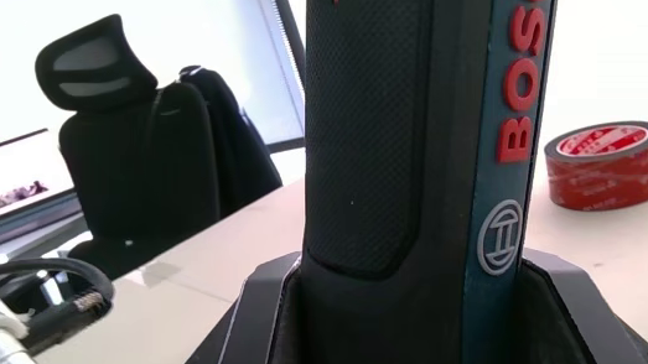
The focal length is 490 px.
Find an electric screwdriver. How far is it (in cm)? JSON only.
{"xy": [429, 46], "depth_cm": 6.0}
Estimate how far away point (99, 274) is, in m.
0.141
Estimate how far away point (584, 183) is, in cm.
45.2
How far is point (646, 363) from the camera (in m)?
0.060
